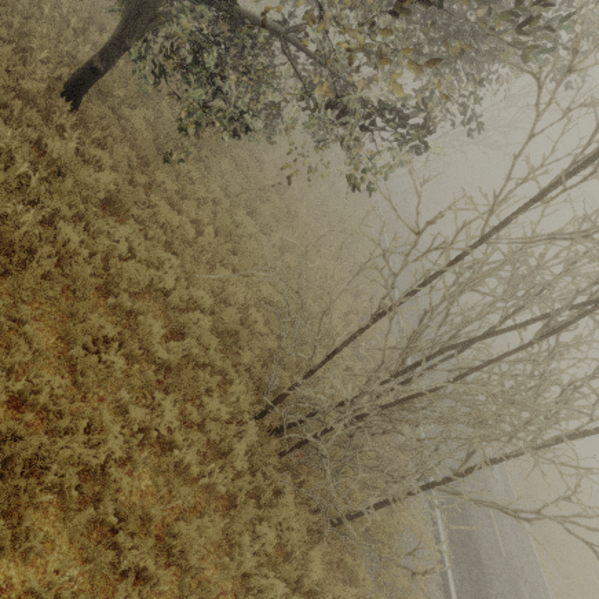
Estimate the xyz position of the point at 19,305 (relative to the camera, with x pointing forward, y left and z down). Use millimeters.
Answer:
(5589, 3779, 70)

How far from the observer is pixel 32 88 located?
7702 millimetres

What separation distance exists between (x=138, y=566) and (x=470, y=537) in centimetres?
1085

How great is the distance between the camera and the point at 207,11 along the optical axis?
8.52 metres

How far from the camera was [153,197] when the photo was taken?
9.01 m

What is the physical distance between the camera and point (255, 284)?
10.8 m

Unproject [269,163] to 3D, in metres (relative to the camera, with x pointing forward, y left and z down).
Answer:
(16.35, 1.21, -5.18)

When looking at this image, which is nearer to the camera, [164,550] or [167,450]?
[164,550]

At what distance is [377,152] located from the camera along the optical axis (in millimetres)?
9570

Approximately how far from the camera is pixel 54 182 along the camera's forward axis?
738cm

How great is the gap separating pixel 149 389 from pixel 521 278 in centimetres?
625

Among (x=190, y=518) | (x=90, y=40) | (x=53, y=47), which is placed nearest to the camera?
(x=190, y=518)

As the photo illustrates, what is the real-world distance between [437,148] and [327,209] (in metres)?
10.5

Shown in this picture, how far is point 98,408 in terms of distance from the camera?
20.4ft

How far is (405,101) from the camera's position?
10163mm

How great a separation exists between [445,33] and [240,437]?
831cm

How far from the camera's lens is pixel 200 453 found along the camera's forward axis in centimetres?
709

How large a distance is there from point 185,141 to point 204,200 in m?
2.37

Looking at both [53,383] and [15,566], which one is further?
[53,383]

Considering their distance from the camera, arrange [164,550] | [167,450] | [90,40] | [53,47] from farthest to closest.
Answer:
[90,40] > [53,47] > [167,450] > [164,550]

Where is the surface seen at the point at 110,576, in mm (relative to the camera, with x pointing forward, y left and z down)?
(4920, 2140, 3093)

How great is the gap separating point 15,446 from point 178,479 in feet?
8.16

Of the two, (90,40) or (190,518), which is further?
(90,40)
